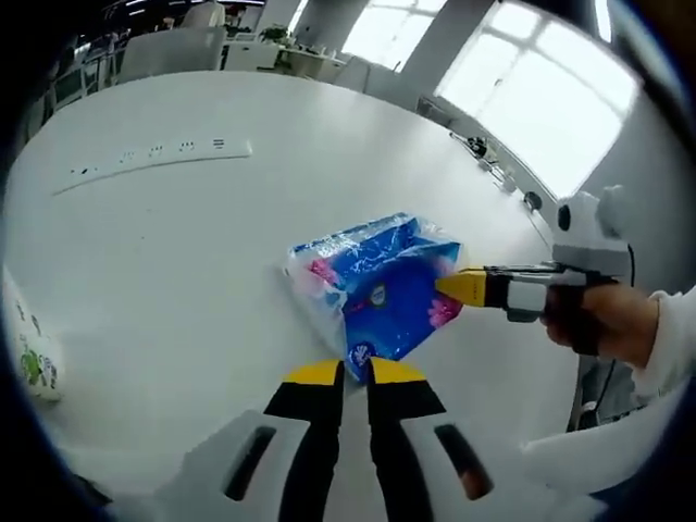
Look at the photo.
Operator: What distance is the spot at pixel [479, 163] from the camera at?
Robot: 85.8 centimetres.
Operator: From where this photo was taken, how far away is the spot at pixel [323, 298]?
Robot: 13.6 centimetres.
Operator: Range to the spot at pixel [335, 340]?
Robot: 13.5 centimetres.
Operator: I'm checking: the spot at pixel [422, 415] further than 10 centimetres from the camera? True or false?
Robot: False.
